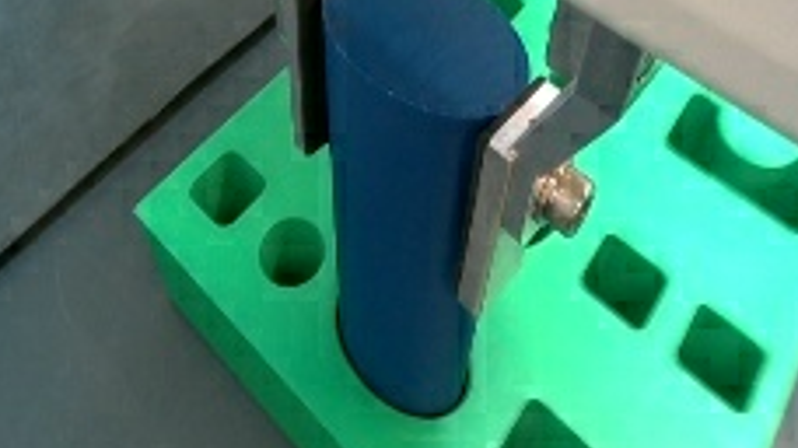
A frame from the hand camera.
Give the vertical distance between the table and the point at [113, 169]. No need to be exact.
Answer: ~0 millimetres.
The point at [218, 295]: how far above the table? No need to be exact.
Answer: ~49 millimetres.
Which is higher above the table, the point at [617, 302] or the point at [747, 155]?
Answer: The point at [747, 155].
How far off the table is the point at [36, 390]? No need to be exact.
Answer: ~0 millimetres.
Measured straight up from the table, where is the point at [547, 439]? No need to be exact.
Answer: ~36 millimetres.
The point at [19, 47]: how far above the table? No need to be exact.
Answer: ~50 millimetres.
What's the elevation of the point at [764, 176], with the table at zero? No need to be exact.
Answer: ~44 millimetres.
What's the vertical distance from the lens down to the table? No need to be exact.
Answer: ~225 millimetres.
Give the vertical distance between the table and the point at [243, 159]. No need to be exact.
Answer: ~49 millimetres.
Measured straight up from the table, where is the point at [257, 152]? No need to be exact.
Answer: ~50 millimetres.
